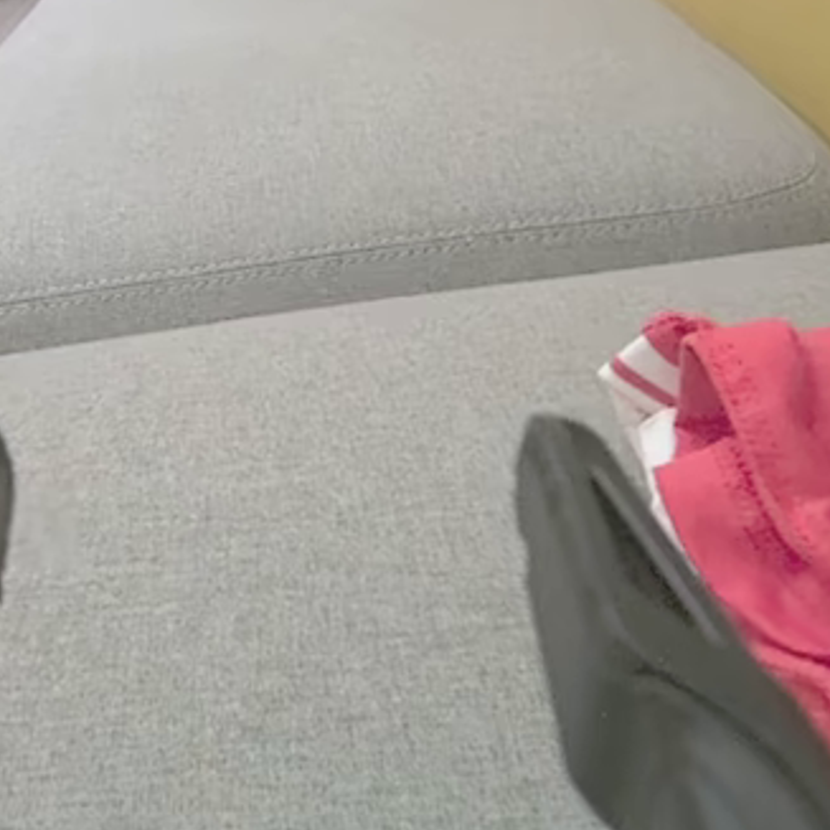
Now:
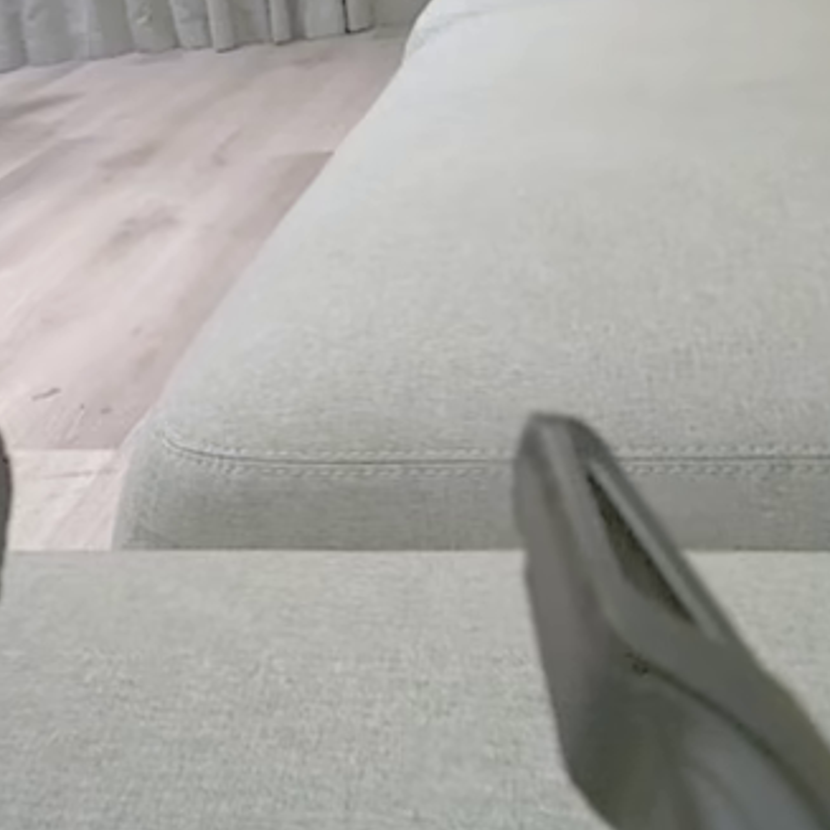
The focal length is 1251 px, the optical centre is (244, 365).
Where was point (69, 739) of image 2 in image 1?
out of view
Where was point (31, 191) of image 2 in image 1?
out of view
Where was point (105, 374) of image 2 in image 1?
out of view
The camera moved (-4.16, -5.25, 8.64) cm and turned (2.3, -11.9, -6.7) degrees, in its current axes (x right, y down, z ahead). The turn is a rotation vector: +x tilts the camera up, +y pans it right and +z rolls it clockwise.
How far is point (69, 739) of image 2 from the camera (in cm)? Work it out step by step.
Same point in image 1: out of view, so can't triangulate
Depth: about 31.3 cm
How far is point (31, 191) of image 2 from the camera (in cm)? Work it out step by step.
Same point in image 1: out of view, so can't triangulate
Depth: about 240.5 cm
